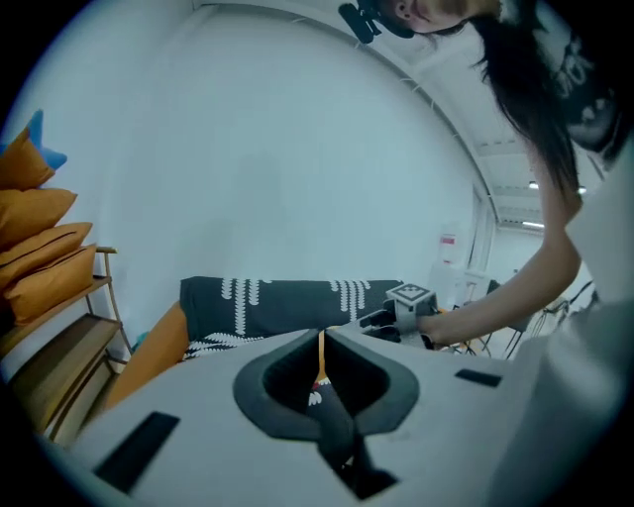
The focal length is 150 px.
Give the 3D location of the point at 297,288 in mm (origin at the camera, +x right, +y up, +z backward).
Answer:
(-117, -199, -789)

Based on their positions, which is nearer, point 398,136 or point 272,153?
point 272,153

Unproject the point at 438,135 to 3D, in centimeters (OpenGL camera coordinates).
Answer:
(144.1, 141.8, -124.0)

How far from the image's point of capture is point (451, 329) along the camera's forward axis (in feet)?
0.54

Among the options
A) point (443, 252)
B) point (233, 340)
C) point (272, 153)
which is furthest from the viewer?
point (443, 252)

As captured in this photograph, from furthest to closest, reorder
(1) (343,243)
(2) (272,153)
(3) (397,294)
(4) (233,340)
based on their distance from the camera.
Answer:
(1) (343,243) > (2) (272,153) > (4) (233,340) > (3) (397,294)

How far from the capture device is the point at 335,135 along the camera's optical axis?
78.9 centimetres

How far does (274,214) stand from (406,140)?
1.32 metres

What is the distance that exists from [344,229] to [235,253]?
24.90 inches

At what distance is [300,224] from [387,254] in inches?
28.90

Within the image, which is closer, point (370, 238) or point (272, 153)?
point (272, 153)

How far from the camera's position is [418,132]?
3.572 feet

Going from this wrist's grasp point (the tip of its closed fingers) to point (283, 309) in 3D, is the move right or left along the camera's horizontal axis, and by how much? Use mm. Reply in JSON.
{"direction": "left", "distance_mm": 192}

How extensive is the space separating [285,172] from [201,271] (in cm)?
65.6

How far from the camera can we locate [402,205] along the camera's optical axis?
110.8 cm

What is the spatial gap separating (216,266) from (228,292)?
0.459 feet

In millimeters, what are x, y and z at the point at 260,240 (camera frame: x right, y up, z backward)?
(-298, 59, -721)

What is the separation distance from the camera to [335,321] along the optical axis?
844 millimetres

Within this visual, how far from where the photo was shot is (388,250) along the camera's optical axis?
1112mm

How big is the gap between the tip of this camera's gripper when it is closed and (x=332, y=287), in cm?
78.9

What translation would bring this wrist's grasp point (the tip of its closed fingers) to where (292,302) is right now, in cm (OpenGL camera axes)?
(-14.8, -21.4, -64.8)

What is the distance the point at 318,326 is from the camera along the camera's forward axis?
0.80m

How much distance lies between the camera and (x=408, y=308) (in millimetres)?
192

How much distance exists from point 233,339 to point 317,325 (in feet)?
1.45

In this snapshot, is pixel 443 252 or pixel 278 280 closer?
pixel 278 280

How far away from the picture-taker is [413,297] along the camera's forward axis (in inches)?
8.14

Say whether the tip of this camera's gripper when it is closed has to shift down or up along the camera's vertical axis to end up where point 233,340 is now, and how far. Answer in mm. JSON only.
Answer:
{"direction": "down", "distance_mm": 356}
